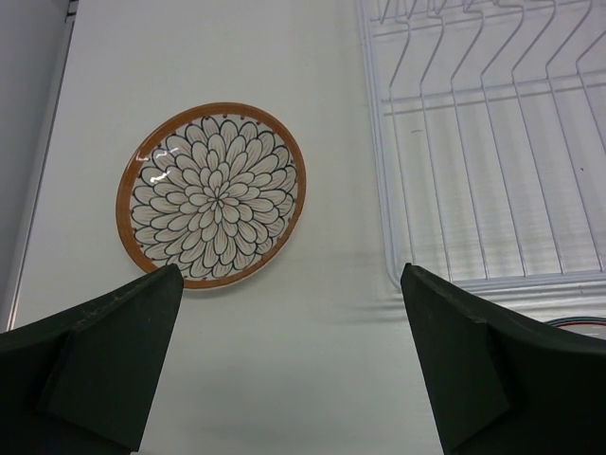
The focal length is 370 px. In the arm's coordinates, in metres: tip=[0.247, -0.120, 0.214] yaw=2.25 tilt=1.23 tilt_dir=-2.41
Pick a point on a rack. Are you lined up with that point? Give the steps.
Rack: pixel (487, 90)
Where the gripper would land, going straight down: (331, 325)
Offset right in the picture ≈ 0.174 m
Offset up in the picture ≈ 0.236 m
Picture right, in the arm's axes = (cos(yaw), sin(yaw)) = (cos(2.25), sin(2.25)) = (-0.628, 0.778)
Picture up, in the arm's axes = (-sin(yaw), cos(yaw)) = (-0.778, -0.628)
Move = offset right × picture right + offset up × picture up = 0.174 × (-0.628, 0.778) + 0.236 × (-0.778, -0.628) = (-0.293, -0.013) m
Target = tip + move = (0.247, -0.120) + (-0.293, -0.013) = (-0.046, -0.133) m
Length of the move = √((-0.293)² + (-0.013)²) = 0.293 m
Lined up (within 0.02 m)? 0.293 ≥ 0.02, so no
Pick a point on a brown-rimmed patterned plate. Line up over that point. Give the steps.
Brown-rimmed patterned plate: pixel (211, 191)
Where the gripper would land, going straight down: (331, 325)
Offset right in the picture ≈ -0.126 m
Offset up in the picture ≈ 0.143 m
Picture right, in the arm's axes = (cos(yaw), sin(yaw)) = (cos(2.25), sin(2.25)) = (-0.628, 0.778)
Picture up, in the arm's axes = (-sin(yaw), cos(yaw)) = (-0.778, -0.628)
Move = offset right × picture right + offset up × picture up = -0.126 × (-0.628, 0.778) + 0.143 × (-0.778, -0.628) = (-0.032, -0.188) m
Target = tip + move = (0.247, -0.120) + (-0.032, -0.188) = (0.215, -0.308) m
Length of the move = √((-0.032)² + (-0.188)²) = 0.191 m
Already lined up (within 0.02 m)? 0.191 ≥ 0.02, so no
